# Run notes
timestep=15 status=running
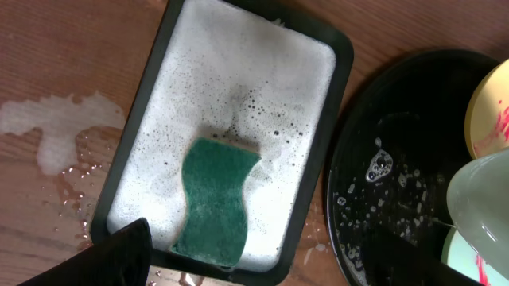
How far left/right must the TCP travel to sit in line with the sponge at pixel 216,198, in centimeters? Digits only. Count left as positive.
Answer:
3.7
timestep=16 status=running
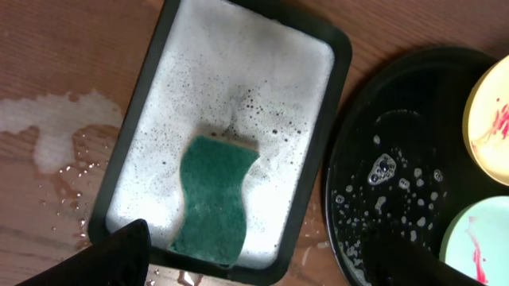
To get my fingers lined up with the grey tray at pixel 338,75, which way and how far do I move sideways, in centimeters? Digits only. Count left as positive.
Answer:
-9.5
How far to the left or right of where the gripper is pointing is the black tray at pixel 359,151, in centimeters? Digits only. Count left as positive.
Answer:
-12.3
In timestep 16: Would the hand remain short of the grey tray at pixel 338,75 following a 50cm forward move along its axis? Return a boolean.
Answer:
false
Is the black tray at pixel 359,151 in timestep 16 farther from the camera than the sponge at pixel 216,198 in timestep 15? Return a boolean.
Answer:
true
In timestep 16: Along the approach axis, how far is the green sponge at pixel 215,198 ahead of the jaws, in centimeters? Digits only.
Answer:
13.0
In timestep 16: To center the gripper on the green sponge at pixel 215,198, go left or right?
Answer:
left
